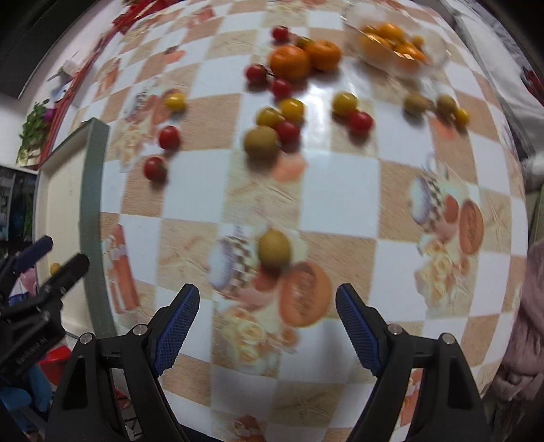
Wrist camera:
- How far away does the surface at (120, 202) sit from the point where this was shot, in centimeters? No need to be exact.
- Roughly 19 cm from the viewpoint.
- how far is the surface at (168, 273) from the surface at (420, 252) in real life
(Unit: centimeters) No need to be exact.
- Around 22 cm, point to point.
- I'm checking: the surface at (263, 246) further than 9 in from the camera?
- Nope.
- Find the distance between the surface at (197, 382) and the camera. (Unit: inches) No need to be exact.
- Roughly 7 in from the viewpoint.
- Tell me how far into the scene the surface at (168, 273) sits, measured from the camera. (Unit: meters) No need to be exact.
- 0.18 m, roughly.
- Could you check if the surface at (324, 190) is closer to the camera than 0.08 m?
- Nope.
